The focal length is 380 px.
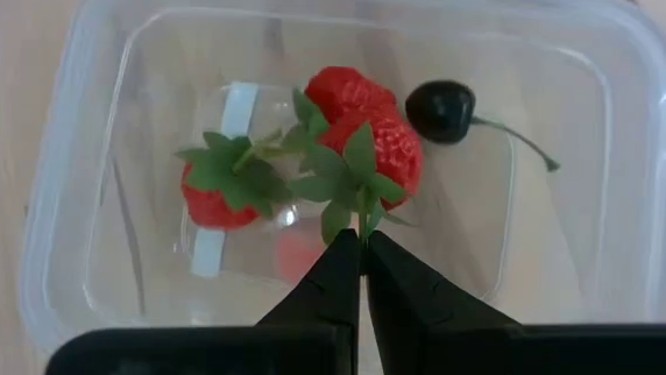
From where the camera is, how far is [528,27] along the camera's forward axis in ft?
0.360

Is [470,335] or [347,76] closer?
[470,335]

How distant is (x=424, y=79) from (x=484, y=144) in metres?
0.035

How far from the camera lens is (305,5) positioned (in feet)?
0.392

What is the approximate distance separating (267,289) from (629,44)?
14.5 cm

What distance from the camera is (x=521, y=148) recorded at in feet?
0.484

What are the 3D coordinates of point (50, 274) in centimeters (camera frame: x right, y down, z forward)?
(-8.2, 2.5, 11.0)

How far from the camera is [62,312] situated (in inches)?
4.32

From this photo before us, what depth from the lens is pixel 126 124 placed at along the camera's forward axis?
0.549ft

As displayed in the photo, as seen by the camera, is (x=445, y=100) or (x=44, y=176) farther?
(x=445, y=100)

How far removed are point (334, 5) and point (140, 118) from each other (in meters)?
0.101

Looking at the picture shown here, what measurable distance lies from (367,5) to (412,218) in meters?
0.080

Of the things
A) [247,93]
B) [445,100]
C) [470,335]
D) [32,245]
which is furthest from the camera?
[247,93]

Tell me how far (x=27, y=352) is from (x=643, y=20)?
0.252m

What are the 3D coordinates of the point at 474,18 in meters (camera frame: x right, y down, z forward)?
(0.043, -0.051, 0.113)

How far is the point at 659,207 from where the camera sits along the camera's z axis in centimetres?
9.7

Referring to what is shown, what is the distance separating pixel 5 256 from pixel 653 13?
29.5 centimetres

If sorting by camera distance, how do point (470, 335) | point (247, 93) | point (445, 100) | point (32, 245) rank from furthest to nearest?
point (247, 93), point (445, 100), point (32, 245), point (470, 335)

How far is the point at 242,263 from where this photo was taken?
0.157 meters

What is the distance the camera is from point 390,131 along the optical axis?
0.387 feet

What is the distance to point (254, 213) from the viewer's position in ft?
0.452

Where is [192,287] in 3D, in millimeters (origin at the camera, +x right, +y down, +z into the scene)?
(-59, 42, 159)

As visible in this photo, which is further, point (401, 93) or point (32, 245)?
point (401, 93)
